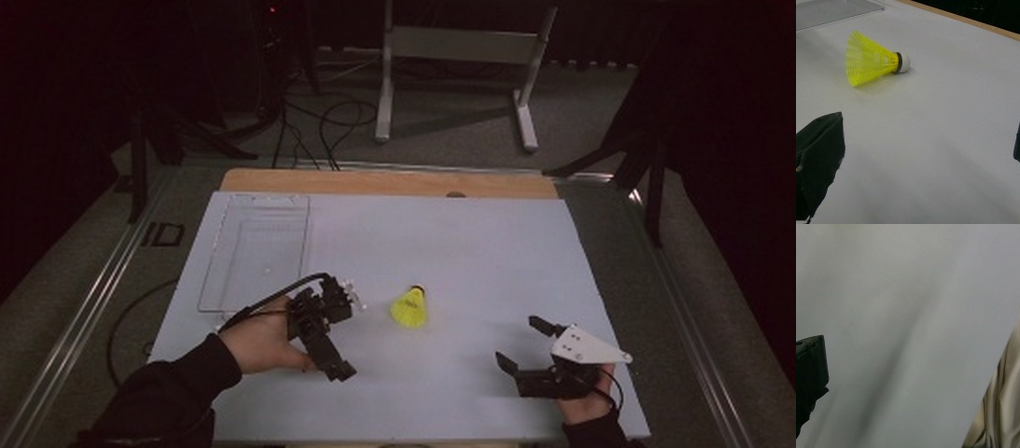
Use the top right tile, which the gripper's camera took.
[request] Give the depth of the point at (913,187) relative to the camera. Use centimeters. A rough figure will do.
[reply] About 16 cm from the camera.
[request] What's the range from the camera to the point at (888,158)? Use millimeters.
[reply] The camera is 180 mm from the point at (888,158).
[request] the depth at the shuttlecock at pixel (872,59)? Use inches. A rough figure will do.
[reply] 10 in or so.
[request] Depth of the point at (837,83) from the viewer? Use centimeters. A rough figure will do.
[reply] That's 26 cm.
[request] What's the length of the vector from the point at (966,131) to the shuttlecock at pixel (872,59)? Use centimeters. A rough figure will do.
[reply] Roughly 14 cm in a straight line.
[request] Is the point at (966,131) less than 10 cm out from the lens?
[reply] No
